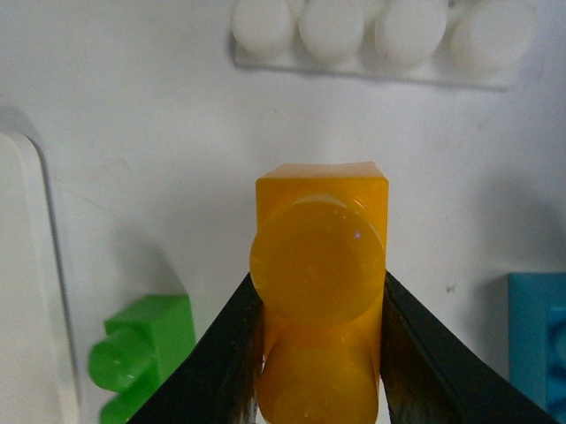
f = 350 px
Pixel (100,278) is how far from the camera?
Answer:
223 millimetres
Pixel (216,137) is how far from the camera?
Answer:
189 millimetres
Pixel (528,81) is how far from the camera?
Answer:
150 millimetres
Pixel (504,232) is how far from the camera?
Answer:
162 millimetres
Pixel (208,233) is how far from the camera?
Answer:
199 millimetres
